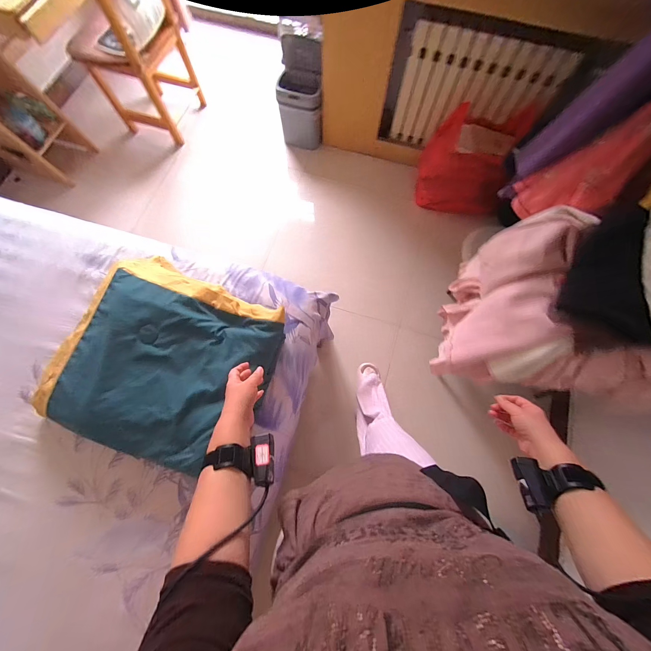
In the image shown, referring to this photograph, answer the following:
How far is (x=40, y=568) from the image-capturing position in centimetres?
71.5

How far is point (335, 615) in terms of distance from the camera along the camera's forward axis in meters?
0.178

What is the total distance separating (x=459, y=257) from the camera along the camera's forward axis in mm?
1632

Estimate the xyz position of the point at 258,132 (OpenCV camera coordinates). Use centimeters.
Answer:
(-50.7, -146.0, 210.7)

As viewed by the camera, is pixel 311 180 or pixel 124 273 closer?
pixel 124 273

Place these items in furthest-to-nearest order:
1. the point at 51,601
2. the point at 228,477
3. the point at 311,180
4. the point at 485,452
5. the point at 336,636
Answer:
the point at 311,180, the point at 485,452, the point at 51,601, the point at 228,477, the point at 336,636

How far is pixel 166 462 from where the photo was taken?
688 millimetres

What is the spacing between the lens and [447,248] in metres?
1.693

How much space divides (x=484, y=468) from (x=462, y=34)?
1855 mm

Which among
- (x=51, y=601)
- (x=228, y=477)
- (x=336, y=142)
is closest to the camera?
(x=228, y=477)

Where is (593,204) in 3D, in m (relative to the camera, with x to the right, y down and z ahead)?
(0.857, -0.389, 0.890)

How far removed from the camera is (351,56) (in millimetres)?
1366

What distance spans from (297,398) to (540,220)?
3.028 ft

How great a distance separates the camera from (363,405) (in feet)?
3.544

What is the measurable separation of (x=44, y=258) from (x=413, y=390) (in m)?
1.596

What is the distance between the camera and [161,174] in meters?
1.693

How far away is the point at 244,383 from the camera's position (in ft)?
1.610

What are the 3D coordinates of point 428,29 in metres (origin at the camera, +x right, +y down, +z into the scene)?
(0.440, -1.262, 1.186)

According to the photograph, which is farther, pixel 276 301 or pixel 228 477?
pixel 276 301

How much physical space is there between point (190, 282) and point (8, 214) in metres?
0.827

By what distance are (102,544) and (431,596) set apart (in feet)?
3.019

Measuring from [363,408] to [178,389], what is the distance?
0.651 metres

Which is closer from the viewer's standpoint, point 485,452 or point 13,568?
point 13,568
